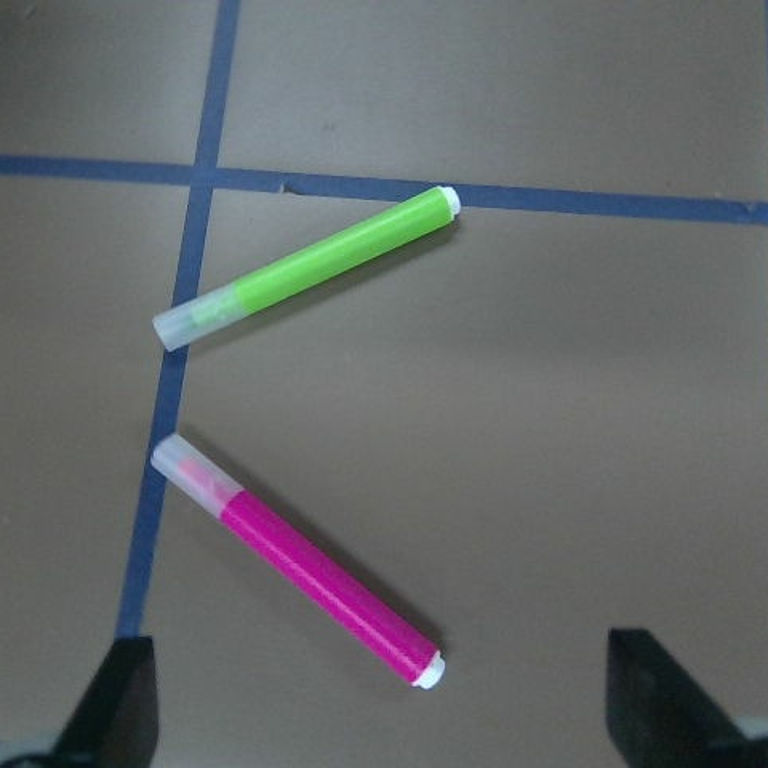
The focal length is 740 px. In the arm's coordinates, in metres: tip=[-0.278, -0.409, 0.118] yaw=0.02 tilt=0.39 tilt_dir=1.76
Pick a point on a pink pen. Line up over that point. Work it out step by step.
Pink pen: at (391, 639)
Going straight down, the gripper lands at: (379, 627)
Error right in the image ≈ 0.004 m
Error up in the image ≈ -0.004 m
Image right, in the arm's axes = (cos(yaw), sin(yaw)) = (cos(0.02), sin(0.02)) = (1.000, 0.020)
Image up, in the arm's axes = (-sin(yaw), cos(yaw)) = (-0.020, 1.000)
Move = error right × image right + error up × image up = 0.004 × (1.000, 0.020) + (-0.004) × (-0.020, 1.000) = (0.004, -0.004) m
Goal = tip + move = (-0.278, -0.409) + (0.004, -0.004) = (-0.274, -0.413) m
Distance to move = √(0.004² + (-0.004)²) = 0.006 m
Lined up to begin with (within 0.02 m)? 0.006 < 0.02, so yes
